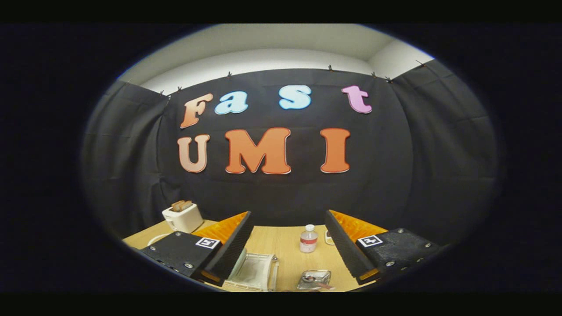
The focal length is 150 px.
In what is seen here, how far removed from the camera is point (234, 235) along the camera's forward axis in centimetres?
10.5

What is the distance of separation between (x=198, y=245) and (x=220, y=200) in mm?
752

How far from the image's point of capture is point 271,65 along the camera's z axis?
2.376ft

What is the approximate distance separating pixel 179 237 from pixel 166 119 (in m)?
1.155

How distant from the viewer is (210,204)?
2.604 feet

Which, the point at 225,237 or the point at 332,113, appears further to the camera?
the point at 332,113

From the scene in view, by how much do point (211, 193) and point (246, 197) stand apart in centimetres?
21.1

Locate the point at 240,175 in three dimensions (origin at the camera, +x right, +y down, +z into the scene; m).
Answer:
(-0.182, -0.020, 0.751)

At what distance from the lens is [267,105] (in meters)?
0.707

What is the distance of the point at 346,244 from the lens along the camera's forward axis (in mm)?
90

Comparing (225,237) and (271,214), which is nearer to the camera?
(225,237)

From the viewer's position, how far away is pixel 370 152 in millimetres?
655

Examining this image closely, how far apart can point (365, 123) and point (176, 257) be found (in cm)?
87.3

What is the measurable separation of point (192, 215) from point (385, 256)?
753 mm

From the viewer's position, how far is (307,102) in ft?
2.232

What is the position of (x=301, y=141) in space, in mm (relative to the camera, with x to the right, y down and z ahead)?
(121, -183, 698)

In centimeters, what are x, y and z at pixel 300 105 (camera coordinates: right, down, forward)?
(12.5, -38.4, 68.7)

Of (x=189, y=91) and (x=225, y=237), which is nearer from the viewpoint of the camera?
(x=225, y=237)

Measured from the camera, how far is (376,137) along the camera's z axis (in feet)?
2.104

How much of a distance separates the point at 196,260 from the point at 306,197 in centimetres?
68.1

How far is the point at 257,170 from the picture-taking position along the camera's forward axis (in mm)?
738
